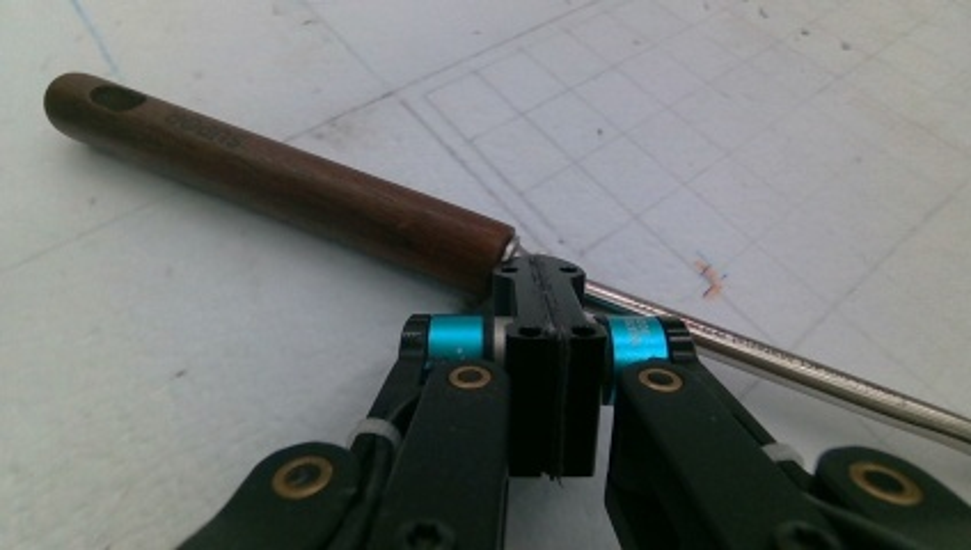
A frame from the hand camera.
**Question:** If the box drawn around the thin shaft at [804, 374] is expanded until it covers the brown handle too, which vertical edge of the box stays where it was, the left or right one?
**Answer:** right

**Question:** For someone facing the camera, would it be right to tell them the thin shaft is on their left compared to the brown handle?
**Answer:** yes

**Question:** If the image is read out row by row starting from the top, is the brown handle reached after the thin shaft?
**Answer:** no

